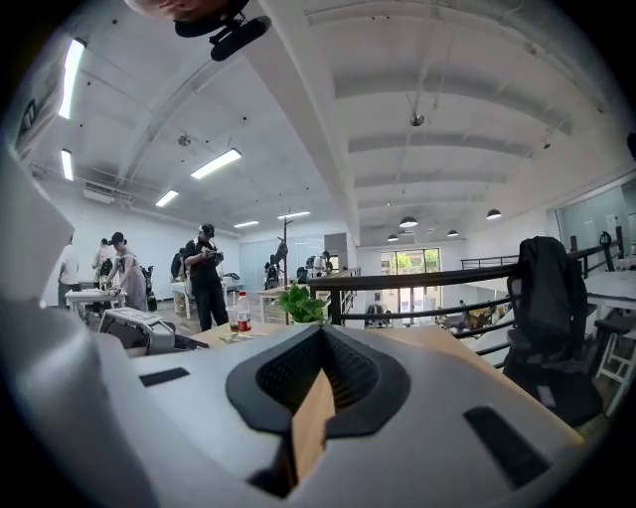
1. Depth of the black railing seen at [417, 281] from the viewer? (Unit: metres)
0.74
2. Would you say pixel [385, 201] is behind pixel [263, 154], depth-wise, from the camera's view?
Yes.
3. Let me know the depth of pixel [246, 183]. (Unit: metres)
3.90
4. Of pixel [254, 170] and pixel [248, 218], which has the smaller depth?
pixel [254, 170]
